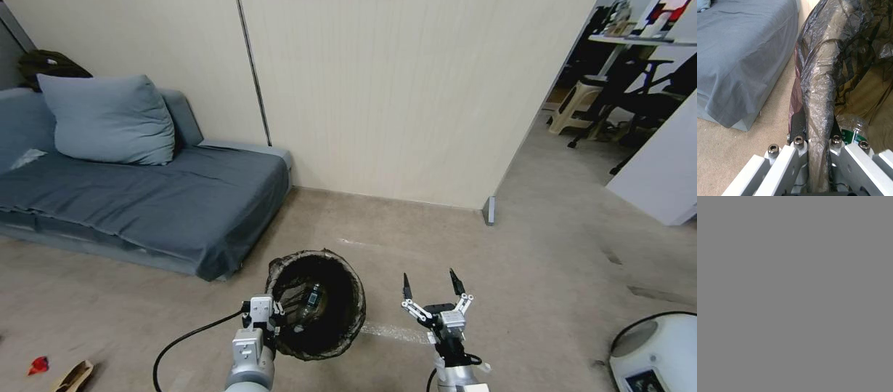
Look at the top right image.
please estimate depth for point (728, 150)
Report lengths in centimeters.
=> approximately 54.7 centimeters
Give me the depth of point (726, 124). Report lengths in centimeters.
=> approximately 46.0 centimeters
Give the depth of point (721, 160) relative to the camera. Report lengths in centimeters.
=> approximately 52.6 centimeters
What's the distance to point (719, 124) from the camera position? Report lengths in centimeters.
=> approximately 63.0 centimeters
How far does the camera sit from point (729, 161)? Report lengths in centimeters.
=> approximately 52.0 centimeters
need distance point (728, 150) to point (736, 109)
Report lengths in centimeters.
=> approximately 16.9 centimeters
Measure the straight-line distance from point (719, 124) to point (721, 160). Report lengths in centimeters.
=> approximately 15.4 centimeters
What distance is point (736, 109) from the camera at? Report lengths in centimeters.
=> approximately 46.6 centimeters
